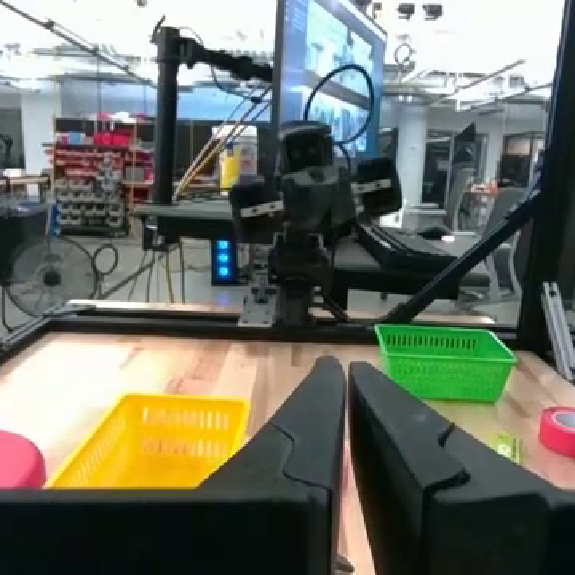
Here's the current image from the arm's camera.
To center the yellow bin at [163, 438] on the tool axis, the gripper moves 5.1 in left and 8.6 in down.
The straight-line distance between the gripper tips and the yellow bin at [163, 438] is 15.0 in.
